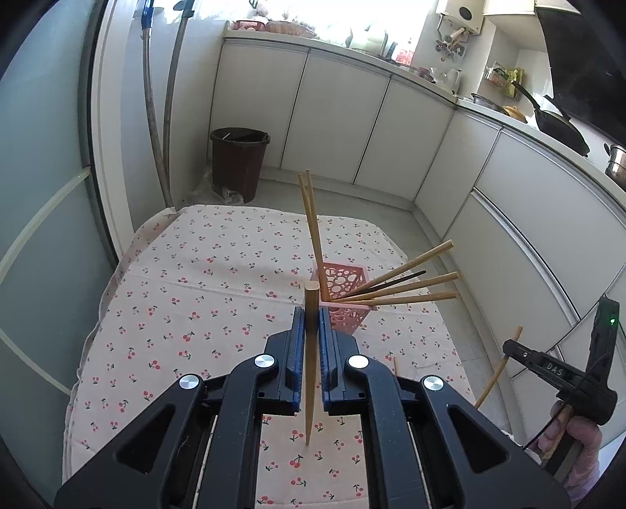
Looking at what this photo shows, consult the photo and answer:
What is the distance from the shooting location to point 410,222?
1.32m

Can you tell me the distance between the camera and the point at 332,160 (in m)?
1.18

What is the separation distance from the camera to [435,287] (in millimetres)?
938

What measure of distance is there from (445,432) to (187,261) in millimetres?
434

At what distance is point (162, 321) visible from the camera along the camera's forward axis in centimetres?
29.4

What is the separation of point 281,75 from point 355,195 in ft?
2.52

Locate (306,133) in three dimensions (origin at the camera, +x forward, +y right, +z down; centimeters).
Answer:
(107.2, -2.9, -59.4)

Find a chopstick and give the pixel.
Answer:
(310,376)

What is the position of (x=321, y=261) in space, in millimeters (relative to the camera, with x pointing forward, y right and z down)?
(304, 11, 7)

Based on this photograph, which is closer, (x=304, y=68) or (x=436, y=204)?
(x=304, y=68)

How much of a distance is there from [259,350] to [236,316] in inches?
2.51

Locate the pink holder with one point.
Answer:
[344,288]

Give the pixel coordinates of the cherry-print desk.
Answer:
(204,282)

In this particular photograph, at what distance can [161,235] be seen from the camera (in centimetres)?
42.4

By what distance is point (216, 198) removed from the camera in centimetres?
90.1

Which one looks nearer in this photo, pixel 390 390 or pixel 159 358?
pixel 390 390

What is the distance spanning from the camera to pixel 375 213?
4.170 ft

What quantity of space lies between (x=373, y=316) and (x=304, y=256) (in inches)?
6.78

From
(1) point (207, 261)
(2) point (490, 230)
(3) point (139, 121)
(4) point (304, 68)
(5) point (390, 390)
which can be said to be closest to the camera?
(5) point (390, 390)

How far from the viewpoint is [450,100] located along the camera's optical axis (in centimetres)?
91.4
